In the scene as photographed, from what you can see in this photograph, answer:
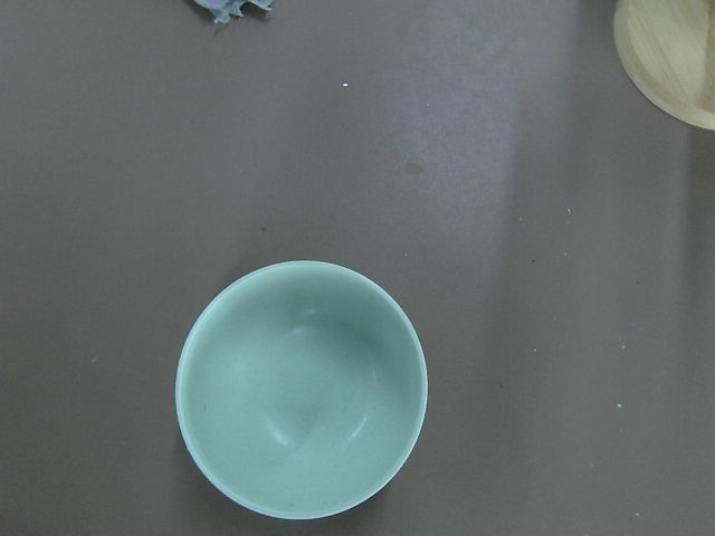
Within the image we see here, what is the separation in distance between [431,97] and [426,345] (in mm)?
178

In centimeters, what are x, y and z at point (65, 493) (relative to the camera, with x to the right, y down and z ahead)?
(-18.1, 14.0, 31.7)

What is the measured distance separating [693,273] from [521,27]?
0.214 metres

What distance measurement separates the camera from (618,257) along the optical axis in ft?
1.139

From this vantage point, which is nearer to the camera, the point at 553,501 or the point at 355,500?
the point at 355,500

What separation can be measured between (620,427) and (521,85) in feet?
0.796

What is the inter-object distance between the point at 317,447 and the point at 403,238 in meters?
0.146

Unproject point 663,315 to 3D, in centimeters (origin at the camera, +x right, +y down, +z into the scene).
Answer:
(20.0, 3.2, 33.9)

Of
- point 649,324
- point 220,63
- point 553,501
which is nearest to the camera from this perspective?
point 553,501

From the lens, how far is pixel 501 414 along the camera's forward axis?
326mm

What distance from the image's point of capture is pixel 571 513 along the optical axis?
12.34 inches

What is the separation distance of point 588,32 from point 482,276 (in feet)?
0.672

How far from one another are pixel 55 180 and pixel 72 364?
130 millimetres

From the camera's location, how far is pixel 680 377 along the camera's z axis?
1.083ft

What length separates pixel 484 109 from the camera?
0.371 meters

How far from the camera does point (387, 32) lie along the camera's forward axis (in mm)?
385

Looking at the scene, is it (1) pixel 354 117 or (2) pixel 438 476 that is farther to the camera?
(1) pixel 354 117

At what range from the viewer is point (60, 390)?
0.330 m

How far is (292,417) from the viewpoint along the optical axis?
322mm

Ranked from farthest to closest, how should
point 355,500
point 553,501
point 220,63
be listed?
point 220,63
point 553,501
point 355,500

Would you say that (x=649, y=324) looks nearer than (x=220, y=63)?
Yes

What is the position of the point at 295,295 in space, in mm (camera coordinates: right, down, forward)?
(-38, 18, 312)

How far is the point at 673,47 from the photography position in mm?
370
